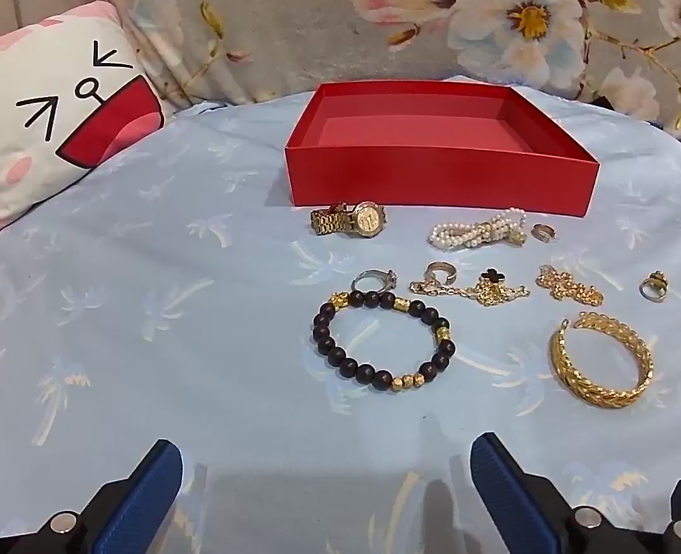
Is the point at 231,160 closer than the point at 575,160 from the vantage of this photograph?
No

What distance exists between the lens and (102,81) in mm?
427

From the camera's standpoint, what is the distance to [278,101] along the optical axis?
1.795ft

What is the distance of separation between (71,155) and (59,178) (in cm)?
3.5

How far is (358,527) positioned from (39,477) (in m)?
0.145

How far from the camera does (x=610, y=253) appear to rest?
0.232 meters

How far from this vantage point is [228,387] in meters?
0.160

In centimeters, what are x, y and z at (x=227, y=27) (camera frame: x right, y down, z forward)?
(-16.8, -40.0, 50.1)

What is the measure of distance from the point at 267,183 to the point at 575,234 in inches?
10.11

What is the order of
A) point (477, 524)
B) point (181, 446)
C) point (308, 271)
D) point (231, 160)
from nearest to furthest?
1. point (477, 524)
2. point (181, 446)
3. point (308, 271)
4. point (231, 160)

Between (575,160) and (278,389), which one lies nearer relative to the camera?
(278,389)

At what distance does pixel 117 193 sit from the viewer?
1.211 ft

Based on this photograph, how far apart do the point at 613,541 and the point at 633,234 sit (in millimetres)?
290

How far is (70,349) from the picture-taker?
0.601 feet

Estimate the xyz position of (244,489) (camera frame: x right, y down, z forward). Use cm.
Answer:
(-3.5, 7.6, 12.2)

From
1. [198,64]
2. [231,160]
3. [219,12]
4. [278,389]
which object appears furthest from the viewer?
[198,64]

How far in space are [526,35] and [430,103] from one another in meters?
0.231

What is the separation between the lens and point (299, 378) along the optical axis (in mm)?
163

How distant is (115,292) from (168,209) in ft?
0.373

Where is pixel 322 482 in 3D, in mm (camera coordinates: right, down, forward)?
(-6, 73, 124)

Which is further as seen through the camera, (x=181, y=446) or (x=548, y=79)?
(x=548, y=79)

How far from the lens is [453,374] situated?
0.526ft

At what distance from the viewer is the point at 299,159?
269 millimetres
